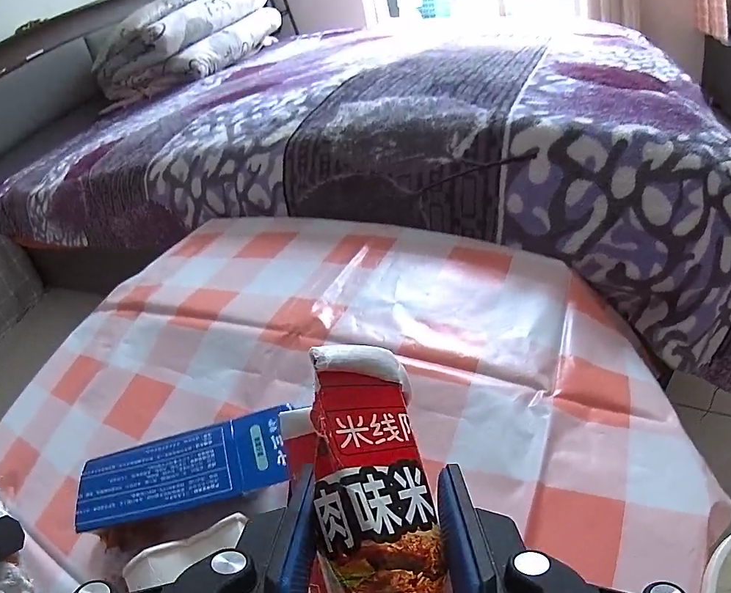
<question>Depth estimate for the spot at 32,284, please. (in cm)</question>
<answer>114.8 cm</answer>
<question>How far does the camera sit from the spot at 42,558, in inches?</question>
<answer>9.3 in</answer>
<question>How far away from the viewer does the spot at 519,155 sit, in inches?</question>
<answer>16.3 in</answer>
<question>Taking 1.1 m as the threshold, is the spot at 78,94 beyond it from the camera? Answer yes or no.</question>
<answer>yes</answer>
